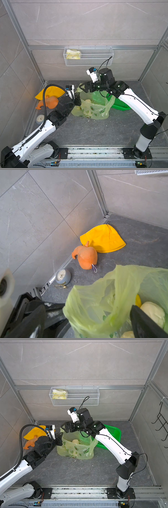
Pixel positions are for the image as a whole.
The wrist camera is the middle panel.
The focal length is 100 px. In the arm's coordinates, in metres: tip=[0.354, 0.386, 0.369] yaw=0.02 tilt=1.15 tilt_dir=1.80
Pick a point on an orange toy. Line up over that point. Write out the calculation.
Orange toy: at (86, 256)
Spot straight below the gripper: (130, 326)
Gap right in the picture ≈ -0.140 m
Gap up in the picture ≈ 0.262 m
Picture right, in the arm's axes = (cos(yaw), sin(yaw)) = (cos(0.02), sin(0.02)) = (1.000, 0.020)
Picture up, in the arm's axes = (-sin(yaw), cos(yaw)) = (-0.020, 1.000)
Move = gap right * picture right + gap up * picture up = -0.140 * (1.000, 0.020) + 0.262 * (-0.020, 1.000) = (-0.145, 0.259) m
Goal = tip + move = (0.354, 0.386) + (-0.145, 0.259) = (0.209, 0.645) m
Length of the move = sqrt((-0.145)^2 + 0.259^2) = 0.297 m
Already lined up (within 0.02 m)? 0.297 >= 0.02, so no
